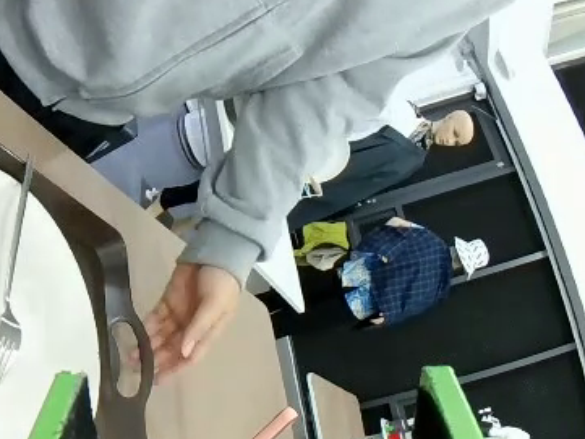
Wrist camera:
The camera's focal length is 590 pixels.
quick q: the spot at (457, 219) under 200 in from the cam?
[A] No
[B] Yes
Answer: [B] Yes
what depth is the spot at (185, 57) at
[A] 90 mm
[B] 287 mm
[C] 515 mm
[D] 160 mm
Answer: [C] 515 mm
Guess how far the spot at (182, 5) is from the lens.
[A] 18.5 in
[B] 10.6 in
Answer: [A] 18.5 in
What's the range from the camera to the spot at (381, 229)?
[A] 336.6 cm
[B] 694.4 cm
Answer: [A] 336.6 cm
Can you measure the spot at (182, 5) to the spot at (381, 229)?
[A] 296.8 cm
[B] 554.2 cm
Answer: [A] 296.8 cm
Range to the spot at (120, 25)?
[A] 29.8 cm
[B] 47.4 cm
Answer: [B] 47.4 cm
